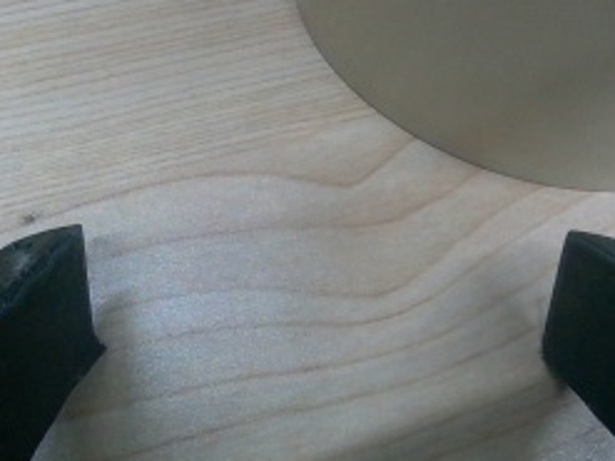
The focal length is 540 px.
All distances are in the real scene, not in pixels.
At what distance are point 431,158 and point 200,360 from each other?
6.5 centimetres

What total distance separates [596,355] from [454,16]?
6.0 centimetres

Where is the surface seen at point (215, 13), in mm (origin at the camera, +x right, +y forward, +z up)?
(-24, 136, 55)

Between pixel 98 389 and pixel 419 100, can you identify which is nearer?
pixel 98 389

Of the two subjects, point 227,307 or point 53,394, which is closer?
point 53,394

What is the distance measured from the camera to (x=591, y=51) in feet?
0.29

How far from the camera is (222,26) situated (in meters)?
0.14

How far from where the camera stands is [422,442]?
0.305 ft

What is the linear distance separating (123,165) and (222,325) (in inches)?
1.66

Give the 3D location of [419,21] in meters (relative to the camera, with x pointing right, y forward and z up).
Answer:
(0.020, 0.102, 0.039)

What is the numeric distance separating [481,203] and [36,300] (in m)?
0.09

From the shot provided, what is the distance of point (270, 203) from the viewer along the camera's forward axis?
0.369 feet

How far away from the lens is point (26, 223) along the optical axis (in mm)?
107

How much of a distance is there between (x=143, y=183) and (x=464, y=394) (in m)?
0.07

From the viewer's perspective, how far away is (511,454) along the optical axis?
0.306 feet

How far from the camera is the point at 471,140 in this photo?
0.11 metres

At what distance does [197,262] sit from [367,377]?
0.127 feet

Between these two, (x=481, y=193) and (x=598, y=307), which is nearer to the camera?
(x=598, y=307)

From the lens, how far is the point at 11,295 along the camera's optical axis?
6.4 cm

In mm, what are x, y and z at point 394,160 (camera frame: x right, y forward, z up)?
(19, 119, 15)

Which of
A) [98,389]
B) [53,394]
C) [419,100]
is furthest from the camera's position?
[419,100]

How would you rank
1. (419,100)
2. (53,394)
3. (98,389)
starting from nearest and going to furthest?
(53,394)
(98,389)
(419,100)

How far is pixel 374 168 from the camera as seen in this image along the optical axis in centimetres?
11.8
